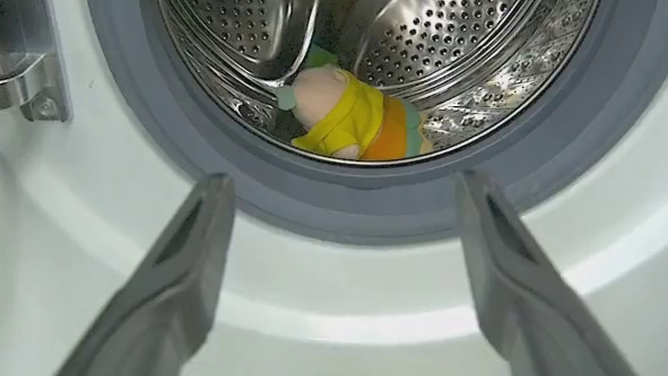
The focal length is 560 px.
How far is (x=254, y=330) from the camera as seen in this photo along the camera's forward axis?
41.0 cm

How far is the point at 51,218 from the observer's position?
1.148ft

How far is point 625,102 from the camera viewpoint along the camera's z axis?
1.093 ft

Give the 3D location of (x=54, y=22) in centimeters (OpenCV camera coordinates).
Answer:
(-15.3, -9.0, 29.8)

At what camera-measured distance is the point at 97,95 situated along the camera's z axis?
1.068 ft

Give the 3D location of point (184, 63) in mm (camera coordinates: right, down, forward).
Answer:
(-101, -83, 367)

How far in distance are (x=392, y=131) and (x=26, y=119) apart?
340 millimetres

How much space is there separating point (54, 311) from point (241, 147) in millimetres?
171

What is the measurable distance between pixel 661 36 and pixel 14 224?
0.407m

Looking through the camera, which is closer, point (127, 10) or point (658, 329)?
point (127, 10)

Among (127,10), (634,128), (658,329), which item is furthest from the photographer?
(658,329)

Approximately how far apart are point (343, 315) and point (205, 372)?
11.5 centimetres

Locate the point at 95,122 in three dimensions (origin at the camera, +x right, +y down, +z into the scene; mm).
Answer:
(-145, -40, 335)

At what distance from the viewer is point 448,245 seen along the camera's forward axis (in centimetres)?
39.5

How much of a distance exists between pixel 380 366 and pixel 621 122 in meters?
0.251

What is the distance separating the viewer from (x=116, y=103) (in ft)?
1.079

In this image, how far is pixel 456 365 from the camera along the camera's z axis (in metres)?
0.440

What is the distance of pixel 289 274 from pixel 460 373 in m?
0.162

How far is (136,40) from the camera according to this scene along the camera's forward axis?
0.305 metres

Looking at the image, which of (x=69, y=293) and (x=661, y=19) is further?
(x=69, y=293)

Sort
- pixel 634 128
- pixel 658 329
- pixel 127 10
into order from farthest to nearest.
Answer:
1. pixel 658 329
2. pixel 634 128
3. pixel 127 10

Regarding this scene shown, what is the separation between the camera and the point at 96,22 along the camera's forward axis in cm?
30.0
